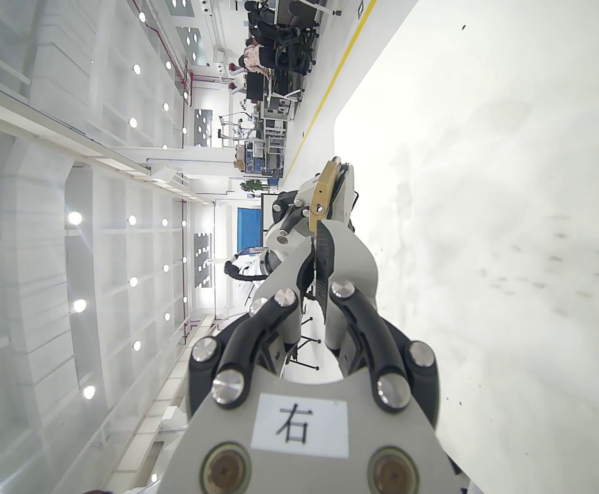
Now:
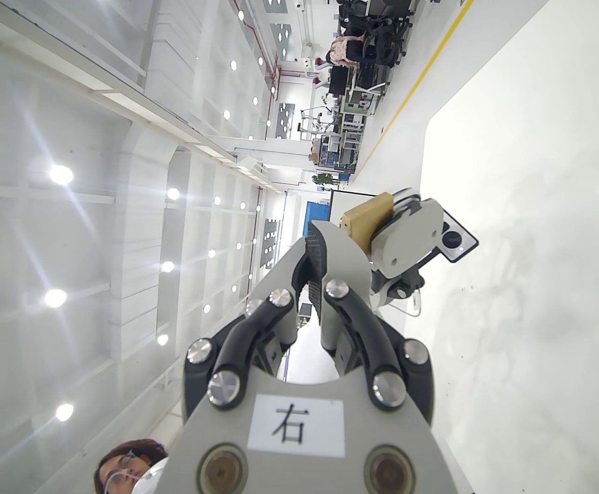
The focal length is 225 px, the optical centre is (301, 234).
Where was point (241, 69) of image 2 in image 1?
[146, 74]
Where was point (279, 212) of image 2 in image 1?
[209, 225]
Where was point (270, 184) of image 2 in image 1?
[195, 196]
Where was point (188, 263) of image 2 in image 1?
[105, 297]
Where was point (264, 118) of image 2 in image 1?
[178, 125]
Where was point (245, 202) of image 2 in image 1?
[168, 218]
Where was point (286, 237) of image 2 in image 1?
[220, 251]
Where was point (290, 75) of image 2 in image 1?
[204, 80]
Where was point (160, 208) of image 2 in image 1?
[60, 237]
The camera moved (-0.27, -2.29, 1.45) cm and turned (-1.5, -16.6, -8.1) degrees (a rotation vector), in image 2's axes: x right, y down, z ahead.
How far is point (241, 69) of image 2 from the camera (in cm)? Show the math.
Match in image 1: (146, 74)
Lens distortion: too large to triangulate
Depth by eye ≈ 476.4 cm
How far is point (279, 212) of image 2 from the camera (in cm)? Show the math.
Match in image 1: (209, 225)
Lens distortion: small
Without the rotation = (209, 225) rotated by (1.5, 16.6, 8.1) degrees = (281, 212)
Disparity in x = 281 - 279 = 2 px, too small to triangulate
Depth by eye ≈ 616.9 cm
